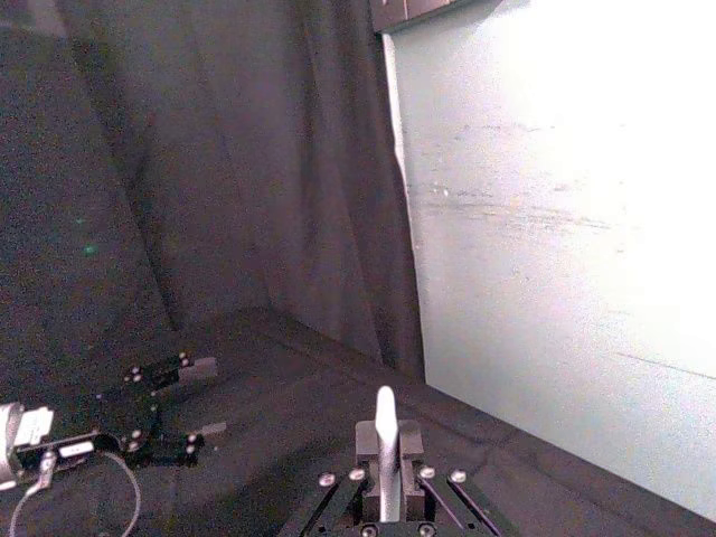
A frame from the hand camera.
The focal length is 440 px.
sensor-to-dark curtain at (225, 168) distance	79.3 cm
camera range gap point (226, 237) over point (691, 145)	31.4 cm
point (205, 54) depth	72.9 cm
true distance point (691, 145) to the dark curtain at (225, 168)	69.2 cm
